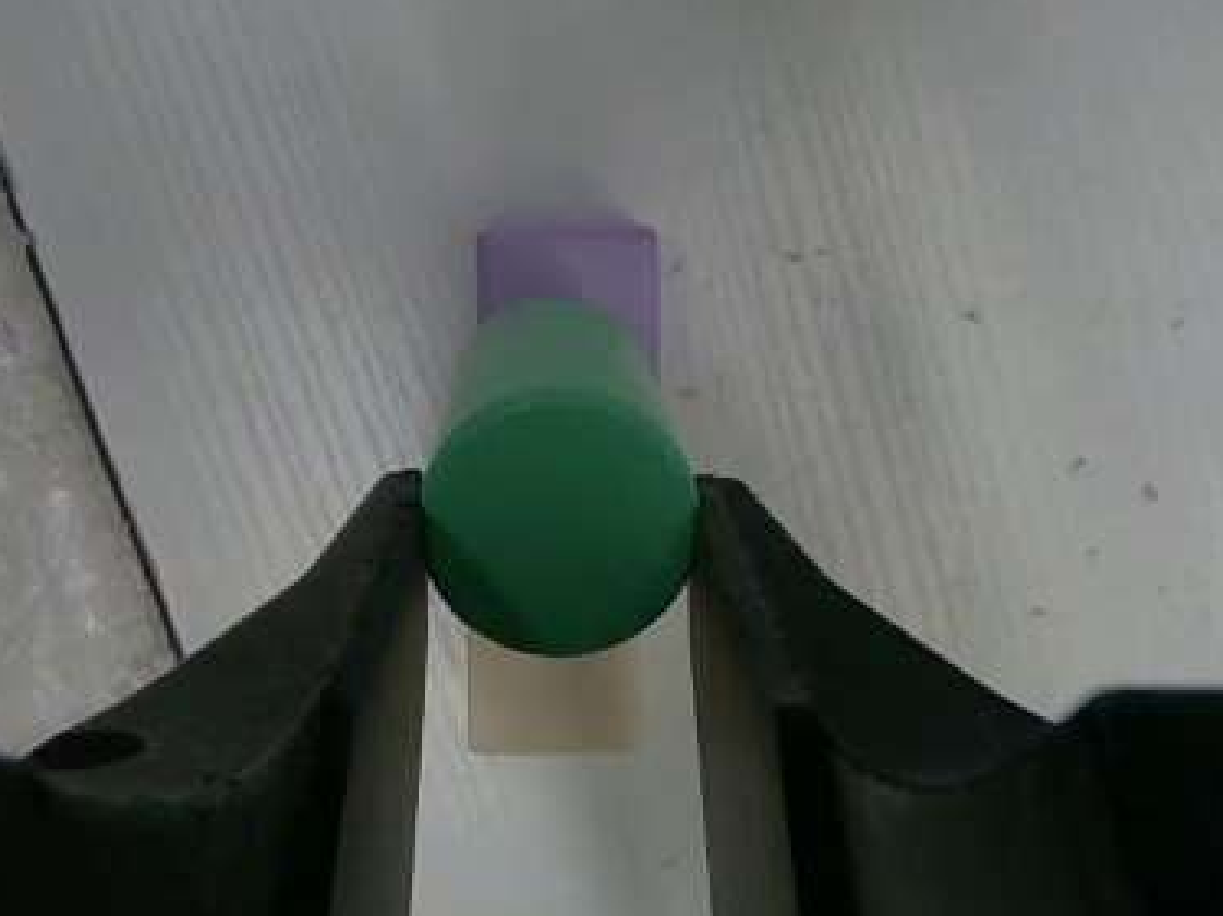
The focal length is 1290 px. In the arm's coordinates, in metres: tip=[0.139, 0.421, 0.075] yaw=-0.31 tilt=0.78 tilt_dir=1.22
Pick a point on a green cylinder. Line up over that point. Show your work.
Green cylinder: pixel (560, 485)
Where the gripper would land: (569, 473)
Offset right in the image ≈ -0.002 m
Offset up in the image ≈ 0.002 m
Image right, in the arm's axes = (cos(yaw), sin(yaw)) = (cos(-0.31), sin(-0.31)) = (0.952, -0.305)
Image up, in the arm's axes = (-sin(yaw), cos(yaw)) = (0.305, 0.952)
Move = offset right × image right + offset up × image up = -0.002 × (0.952, -0.305) + 0.002 × (0.305, 0.952) = (-0.001, 0.003) m
New position = tip + move = (0.139, 0.421) + (-0.001, 0.003) = (0.138, 0.424) m
Length of the move = √((-0.001)² + 0.003²) = 0.003 m
Lined up before moving (within 0.02 m)? 0.003 < 0.02, so yes
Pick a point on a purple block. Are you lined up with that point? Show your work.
Purple block: pixel (596, 263)
Where the gripper would land: (569, 473)
Offset right in the image ≈ 0.006 m
Offset up in the image ≈ 0.021 m
Image right, in the arm's axes = (cos(yaw), sin(yaw)) = (cos(-0.31), sin(-0.31)) = (0.952, -0.305)
Image up, in the arm's axes = (-sin(yaw), cos(yaw)) = (0.305, 0.952)
Move = offset right × image right + offset up × image up = 0.006 × (0.952, -0.305) + 0.021 × (0.305, 0.952) = (0.012, 0.018) m
New position = tip + move = (0.139, 0.421) + (0.012, 0.018) = (0.151, 0.439) m
Length of the move = √(0.012² + 0.018²) = 0.022 m
Lined up (within 0.02 m)? 0.022 ≥ 0.02, so no
